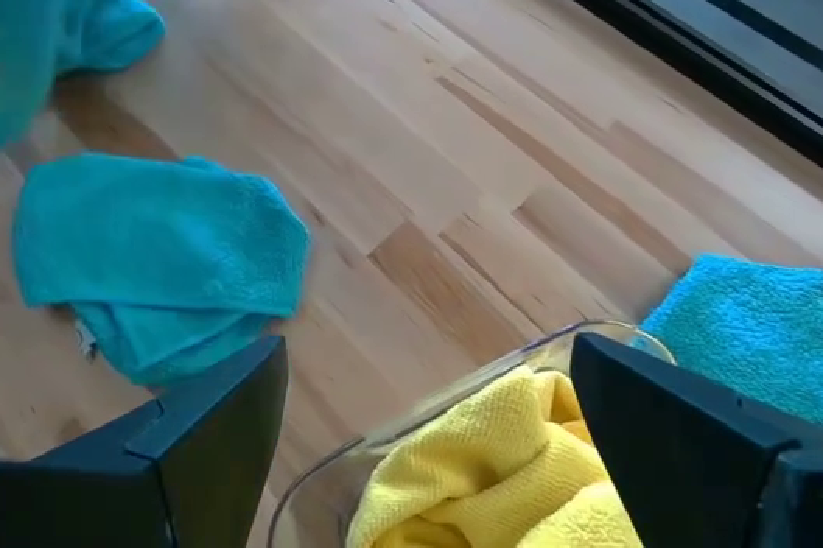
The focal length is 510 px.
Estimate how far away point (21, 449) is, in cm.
28.3
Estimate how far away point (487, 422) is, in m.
0.185
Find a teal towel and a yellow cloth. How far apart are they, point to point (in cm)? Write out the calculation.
Teal towel: at (164, 245), depth: about 30.1 cm
Yellow cloth: at (492, 483), depth: about 19.0 cm
Gap across the image: about 19.8 cm
Depth gap = 30.1 - 19.0 = 11.1 cm
Total distance = sqrt(gap across the image^2 + depth gap^2) = sqrt(19.8^2 + 11.1^2) = 22.7 cm
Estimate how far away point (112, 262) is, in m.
0.300
